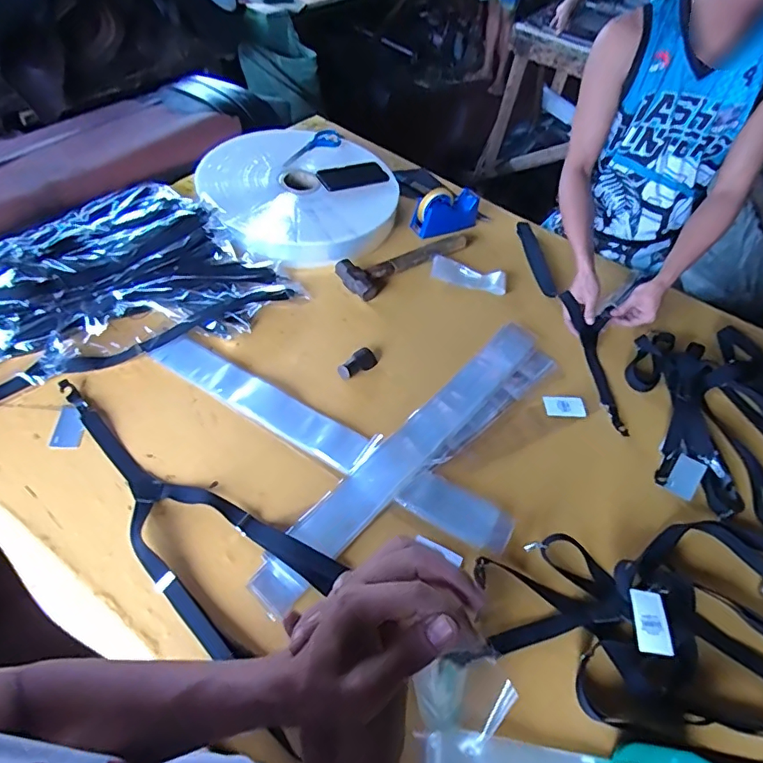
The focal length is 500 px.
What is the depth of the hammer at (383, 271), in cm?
109.8
